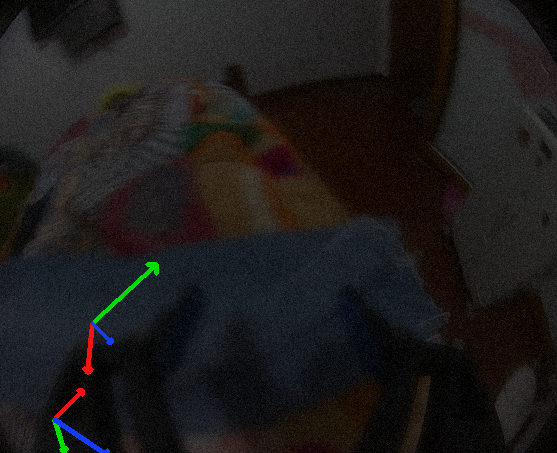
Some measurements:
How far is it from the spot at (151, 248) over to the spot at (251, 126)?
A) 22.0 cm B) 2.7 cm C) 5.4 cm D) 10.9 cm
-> A)
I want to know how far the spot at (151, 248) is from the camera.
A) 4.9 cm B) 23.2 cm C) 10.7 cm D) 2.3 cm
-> B)
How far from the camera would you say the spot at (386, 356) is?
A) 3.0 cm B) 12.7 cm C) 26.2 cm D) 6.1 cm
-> D)
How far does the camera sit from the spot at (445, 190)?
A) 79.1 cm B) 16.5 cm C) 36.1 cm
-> A)
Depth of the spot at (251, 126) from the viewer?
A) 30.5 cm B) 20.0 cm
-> A)
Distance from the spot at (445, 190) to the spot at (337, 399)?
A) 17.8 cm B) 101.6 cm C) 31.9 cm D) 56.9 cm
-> B)
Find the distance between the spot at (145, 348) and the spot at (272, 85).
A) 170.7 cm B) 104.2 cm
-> A)
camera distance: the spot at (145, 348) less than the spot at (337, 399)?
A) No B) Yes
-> B)
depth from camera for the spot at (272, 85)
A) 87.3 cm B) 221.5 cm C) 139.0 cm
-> C)
